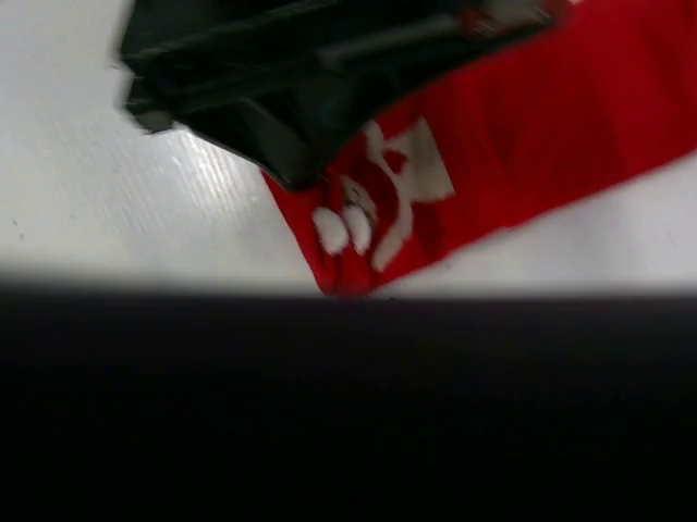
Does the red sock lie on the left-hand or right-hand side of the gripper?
right
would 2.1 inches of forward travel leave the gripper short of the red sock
yes
